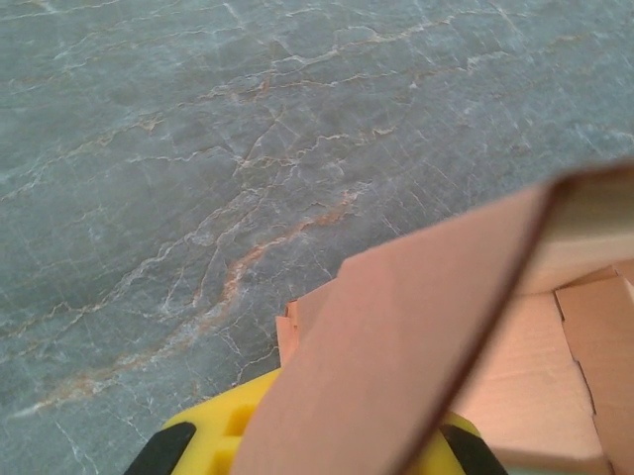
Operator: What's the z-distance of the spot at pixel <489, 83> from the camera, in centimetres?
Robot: 26.2 centimetres.
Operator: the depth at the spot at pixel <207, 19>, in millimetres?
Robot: 237 millimetres.
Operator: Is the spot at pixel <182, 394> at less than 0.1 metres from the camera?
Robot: No.
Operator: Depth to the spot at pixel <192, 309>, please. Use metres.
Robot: 0.180 metres.
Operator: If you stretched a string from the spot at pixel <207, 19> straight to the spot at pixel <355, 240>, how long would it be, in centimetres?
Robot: 16.4 centimetres.
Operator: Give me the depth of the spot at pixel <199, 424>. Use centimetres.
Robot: 6.4 centimetres.
